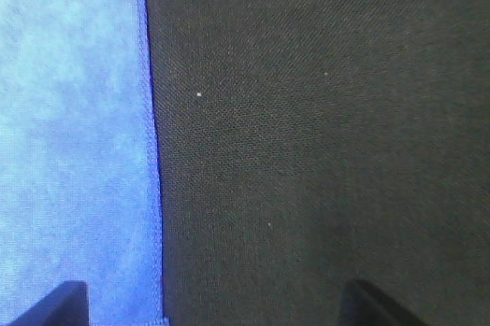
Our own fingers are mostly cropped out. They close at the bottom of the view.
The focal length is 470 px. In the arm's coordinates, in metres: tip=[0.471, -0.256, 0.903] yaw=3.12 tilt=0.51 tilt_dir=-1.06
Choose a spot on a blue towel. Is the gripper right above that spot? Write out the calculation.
Blue towel: pixel (37, 177)
Where the gripper would land: (280, 266)
Offset right in the picture ≈ -0.164 m
Offset up in the picture ≈ 0.055 m
Picture right, in the arm's axes = (cos(yaw), sin(yaw)) = (cos(3.12), sin(3.12)) = (-1.000, 0.022)
Picture up, in the arm's axes = (-sin(yaw), cos(yaw)) = (-0.022, -1.000)
Move = offset right × picture right + offset up × picture up = -0.164 × (-1.000, 0.022) + 0.055 × (-0.022, -1.000) = (0.163, -0.059) m
New position = tip + move = (0.471, -0.256) + (0.163, -0.059) = (0.634, -0.315) m
Length of the move = √(0.163² + (-0.059)²) = 0.173 m
Lined up (within 0.02 m)? 0.173 ≥ 0.02, so no
